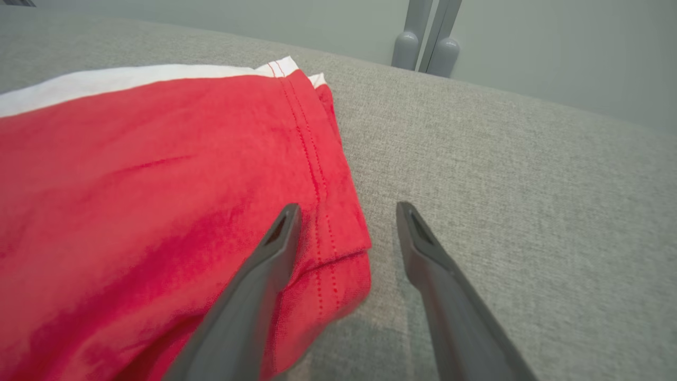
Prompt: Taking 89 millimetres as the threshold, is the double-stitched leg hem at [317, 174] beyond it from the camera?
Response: Yep

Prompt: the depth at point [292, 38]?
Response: 505 millimetres

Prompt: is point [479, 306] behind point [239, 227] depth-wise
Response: Nope

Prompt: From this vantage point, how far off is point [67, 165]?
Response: 114 millimetres

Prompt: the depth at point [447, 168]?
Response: 139 millimetres

